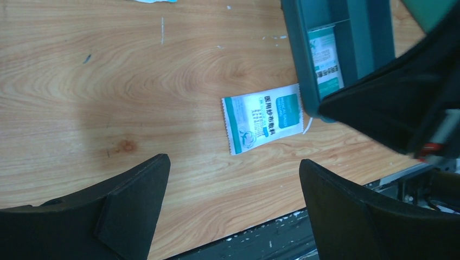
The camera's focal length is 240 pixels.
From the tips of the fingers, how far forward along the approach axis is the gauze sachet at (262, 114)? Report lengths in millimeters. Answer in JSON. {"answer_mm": 99}
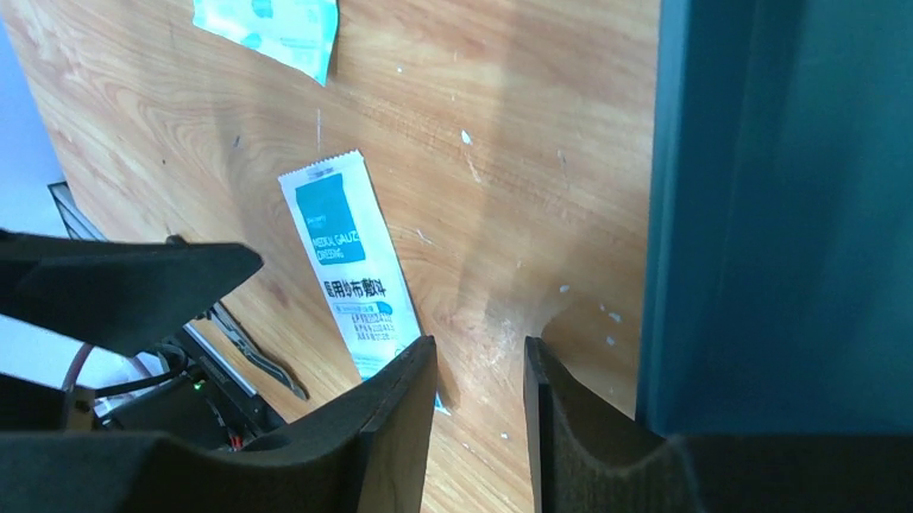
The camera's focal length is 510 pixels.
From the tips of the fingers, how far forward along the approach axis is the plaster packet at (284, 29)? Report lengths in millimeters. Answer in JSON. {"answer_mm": 88}
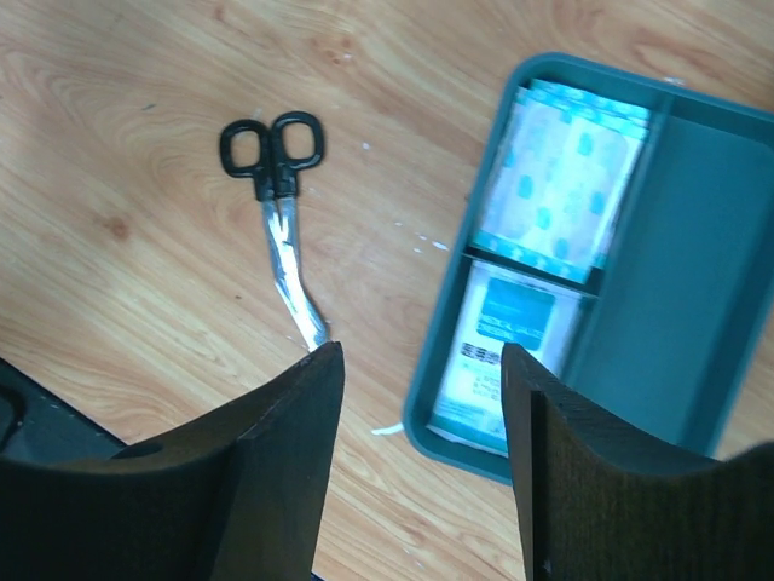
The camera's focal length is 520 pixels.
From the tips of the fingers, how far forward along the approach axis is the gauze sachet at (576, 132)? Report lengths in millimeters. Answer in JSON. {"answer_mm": 157}
